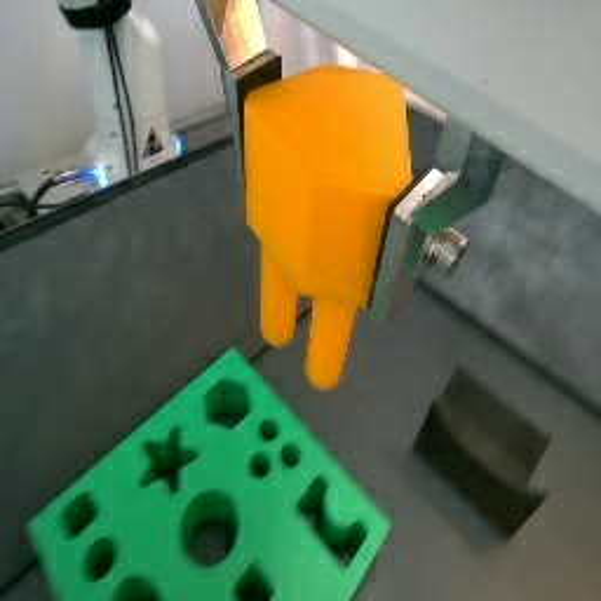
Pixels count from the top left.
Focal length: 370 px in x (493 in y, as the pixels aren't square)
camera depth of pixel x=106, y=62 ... 0.503 m
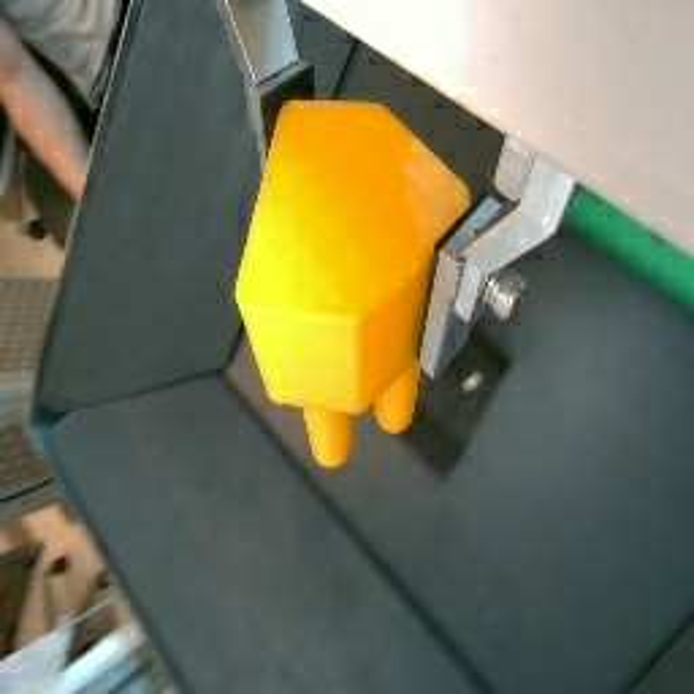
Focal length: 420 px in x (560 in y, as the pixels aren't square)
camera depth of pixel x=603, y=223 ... 0.330 m
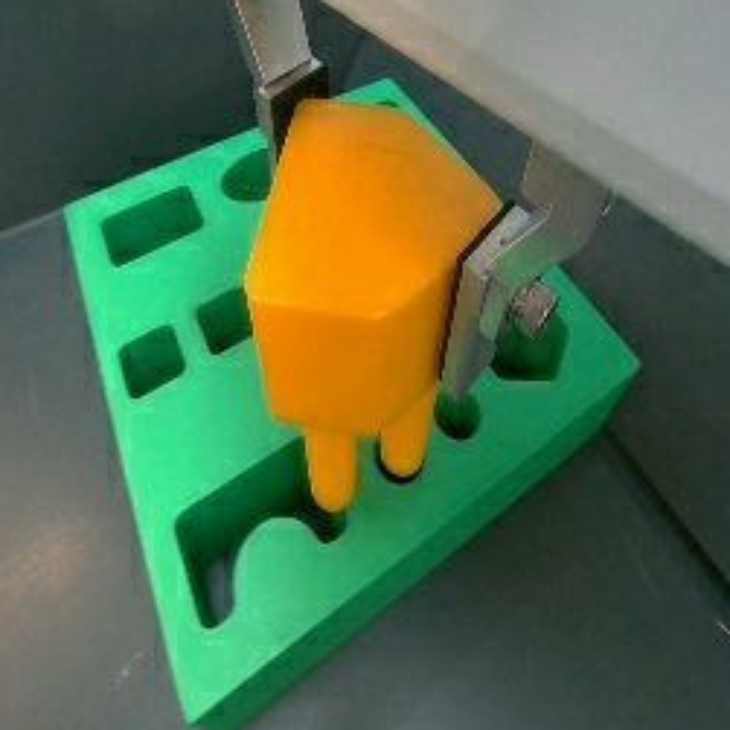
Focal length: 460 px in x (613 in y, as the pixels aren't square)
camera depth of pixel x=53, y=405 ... 0.257 m
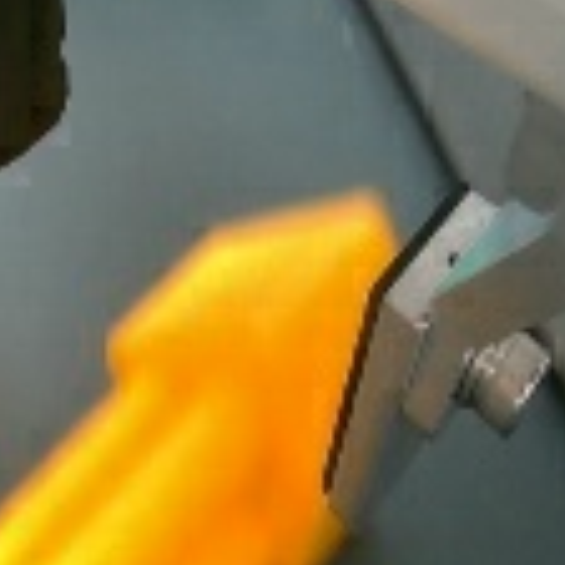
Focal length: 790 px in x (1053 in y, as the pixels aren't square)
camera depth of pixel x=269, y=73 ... 0.314 m
